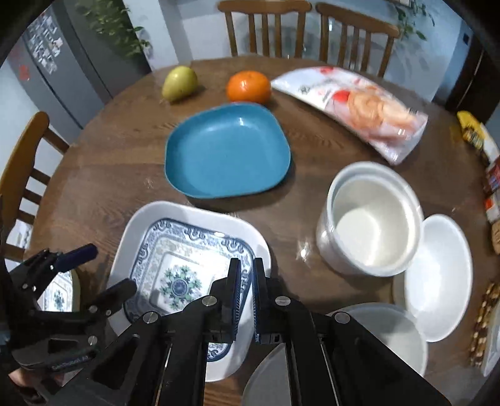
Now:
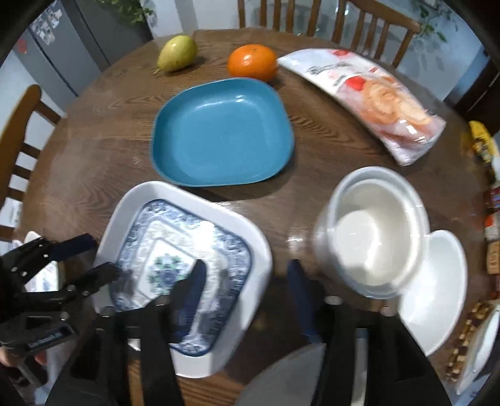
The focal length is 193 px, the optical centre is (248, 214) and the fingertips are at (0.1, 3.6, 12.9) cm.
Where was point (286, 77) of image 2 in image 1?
[279, 98]
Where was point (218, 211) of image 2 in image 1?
[224, 220]
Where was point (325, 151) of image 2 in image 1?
[320, 161]
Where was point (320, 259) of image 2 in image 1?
[326, 255]
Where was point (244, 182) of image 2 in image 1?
[250, 193]
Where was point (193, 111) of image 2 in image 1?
[199, 135]
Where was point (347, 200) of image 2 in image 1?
[342, 198]
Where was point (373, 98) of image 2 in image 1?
[358, 107]
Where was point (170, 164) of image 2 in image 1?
[183, 182]
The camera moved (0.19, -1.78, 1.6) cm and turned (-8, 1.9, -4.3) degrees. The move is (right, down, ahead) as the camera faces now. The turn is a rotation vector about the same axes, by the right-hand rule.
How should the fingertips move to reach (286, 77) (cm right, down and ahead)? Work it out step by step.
Same point in image 1: (279, 98)
Lens distortion: too large to triangulate
Depth ~ 20.9 cm
Right of the camera ~ 5.1 cm
Down from the camera ~ -18.4 cm
From the fingertips = (right, down, depth) - fingertips = (5.1, -18.4, 20.9) - (0.1, 3.6, 12.9) = (5.0, -22.0, 8.0) cm
Would the fingertips close on that exact spot? no
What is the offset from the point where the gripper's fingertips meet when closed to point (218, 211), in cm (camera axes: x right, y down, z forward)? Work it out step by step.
Same point in image 1: (224, 220)
Lens distortion: small
With the camera's turn undone = (224, 220) rotated by (8, -1.9, 4.3) degrees = (218, 191)
Disparity in y = 191 - 211 = -20 px
Pixels from centre = 191 - 214 = -23 px
Depth = (focal length * move down - pixels from centre * move ahead) / disparity = (193 * (-1.78) - (-23) * 1.6) / (-20) = (-343.54 - (-36.8)) / (-20) = -306.74 / (-20) = 15.3 cm
Right of the camera = (x - centre x) * depth / focal length = (218 - 248) * 15.3 / 193 = -2.4 cm
Down from the camera = (y - centre y) * depth / focal length = (211 - 214) * 15.3 / 193 = -0.2 cm
From the fingertips = (right, down, depth) - fingertips = (-2.4, -0.2, 15.3) - (0.1, 3.6, 12.9) = (-2.5, -3.8, 2.4) cm
Would the fingertips close on that exact spot? no
